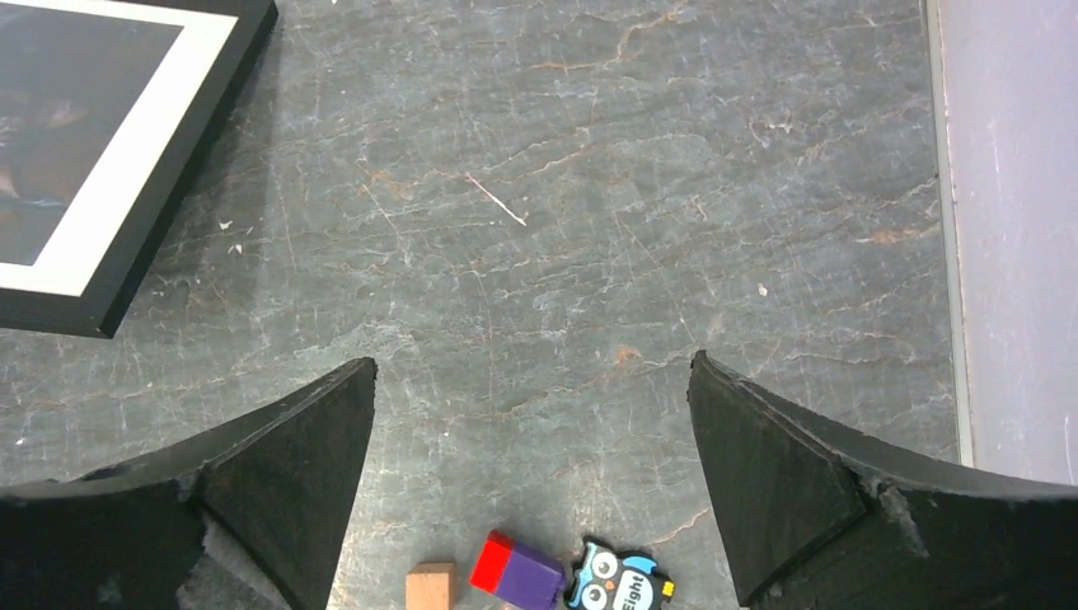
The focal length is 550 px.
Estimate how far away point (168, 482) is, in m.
0.067
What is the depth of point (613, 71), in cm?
49.0
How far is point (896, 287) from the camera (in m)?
0.445
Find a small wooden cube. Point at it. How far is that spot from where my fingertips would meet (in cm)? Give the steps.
Where the fingertips would meet: at (530, 369), depth ≈ 15.0 cm
Small wooden cube: at (432, 577), depth ≈ 37.6 cm
Ahead = object depth - fingertip depth = 37.6 - 15.0 = 22.6 cm
Right of the fingertips ≈ -7.0 cm
Down from the fingertips ≈ 16.9 cm
Total distance = √(ahead² + right² + down²) = √(22.6² + (-7.0)² + 16.9²) = 29.1 cm
